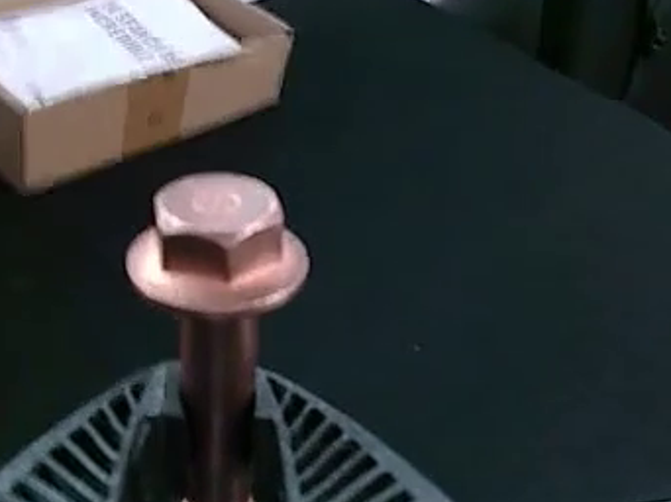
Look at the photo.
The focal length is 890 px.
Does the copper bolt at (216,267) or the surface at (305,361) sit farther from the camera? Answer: surface at (305,361)
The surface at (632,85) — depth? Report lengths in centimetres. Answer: 92.6
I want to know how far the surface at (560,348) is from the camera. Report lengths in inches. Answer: 17.7
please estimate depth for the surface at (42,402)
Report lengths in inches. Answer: 13.6
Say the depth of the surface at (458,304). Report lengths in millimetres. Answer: 456
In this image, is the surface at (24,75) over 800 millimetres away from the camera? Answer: No
